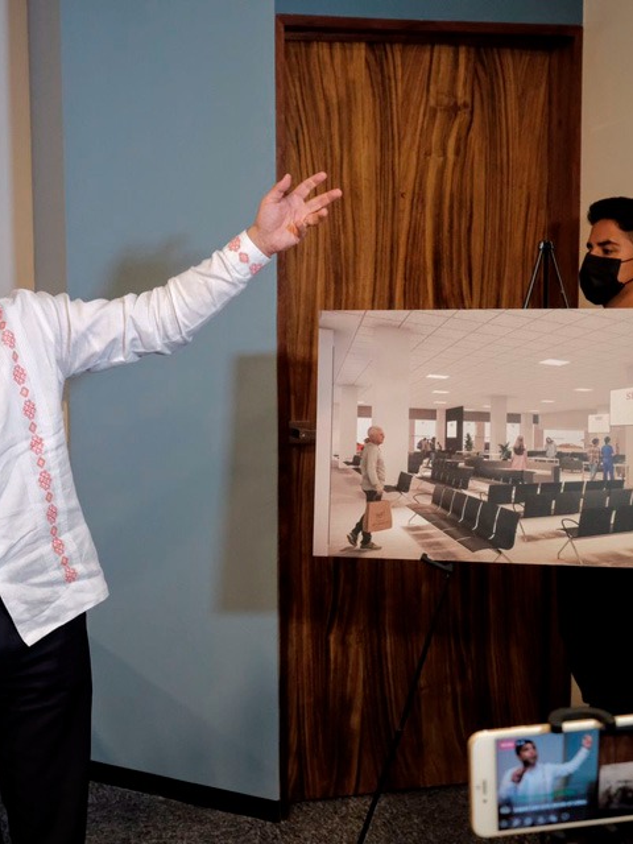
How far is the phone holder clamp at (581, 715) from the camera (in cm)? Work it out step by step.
Edge pixels: (546, 720), (614, 717)
Physical span ≈ 6.4 cm
Span in pixels = √((614 - 546)² + (720 - 717)²) = 68 px
Focal length ≈ 970 px
Distance from the camera = focal length · physical span / span in pixels = 970 · 6.4 / 68 = 91.3 cm
